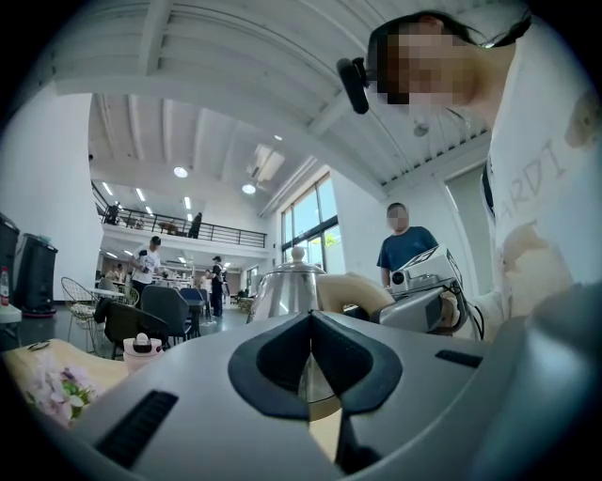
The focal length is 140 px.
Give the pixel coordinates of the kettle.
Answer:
(285,288)

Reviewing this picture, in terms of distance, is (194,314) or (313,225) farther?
(313,225)

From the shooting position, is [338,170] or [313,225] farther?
[313,225]

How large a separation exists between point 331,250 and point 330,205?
1467 millimetres

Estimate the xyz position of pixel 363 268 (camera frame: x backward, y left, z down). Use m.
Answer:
(-2.990, -1.332, 0.618)

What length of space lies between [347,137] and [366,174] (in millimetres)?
773

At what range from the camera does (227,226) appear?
18.597 ft

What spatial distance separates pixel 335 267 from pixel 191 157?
6702 millimetres

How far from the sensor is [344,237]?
11.476 feet

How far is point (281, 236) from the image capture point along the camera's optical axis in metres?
6.471

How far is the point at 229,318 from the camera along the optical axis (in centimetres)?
304.4

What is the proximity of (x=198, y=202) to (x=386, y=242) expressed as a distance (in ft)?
22.337

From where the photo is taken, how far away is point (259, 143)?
407.8cm

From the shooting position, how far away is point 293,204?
6198mm

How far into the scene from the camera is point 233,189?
20.026 feet

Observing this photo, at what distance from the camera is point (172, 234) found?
4421 mm

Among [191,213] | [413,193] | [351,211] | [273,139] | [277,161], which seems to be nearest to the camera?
[413,193]

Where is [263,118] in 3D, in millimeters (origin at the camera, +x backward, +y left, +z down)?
(-1139, 398, -1225)
